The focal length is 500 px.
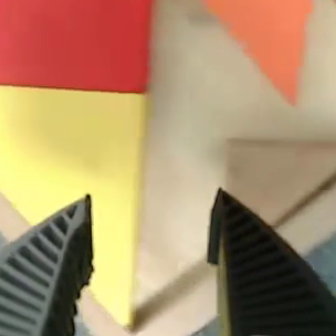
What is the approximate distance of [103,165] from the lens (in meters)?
0.141

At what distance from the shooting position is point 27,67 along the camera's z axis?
13.6cm

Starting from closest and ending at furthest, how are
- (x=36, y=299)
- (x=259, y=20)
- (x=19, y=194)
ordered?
(x=36, y=299), (x=259, y=20), (x=19, y=194)

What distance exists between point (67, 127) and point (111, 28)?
0.030 meters

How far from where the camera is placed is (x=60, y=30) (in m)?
0.133

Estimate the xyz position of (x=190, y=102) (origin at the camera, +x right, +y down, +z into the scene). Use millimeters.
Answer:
(6, -18, 139)

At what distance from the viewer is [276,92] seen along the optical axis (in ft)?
0.441

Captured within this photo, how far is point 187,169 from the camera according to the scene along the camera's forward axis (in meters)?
0.144

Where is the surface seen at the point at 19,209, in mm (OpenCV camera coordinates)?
(-44, 12, 149)

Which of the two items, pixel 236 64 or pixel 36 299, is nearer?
pixel 36 299

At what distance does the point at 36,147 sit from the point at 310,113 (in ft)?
0.253

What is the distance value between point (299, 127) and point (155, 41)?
46 mm

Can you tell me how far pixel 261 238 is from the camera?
108 millimetres

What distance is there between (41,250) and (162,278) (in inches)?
2.23

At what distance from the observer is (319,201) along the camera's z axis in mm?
136

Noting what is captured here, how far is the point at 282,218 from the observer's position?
142 millimetres
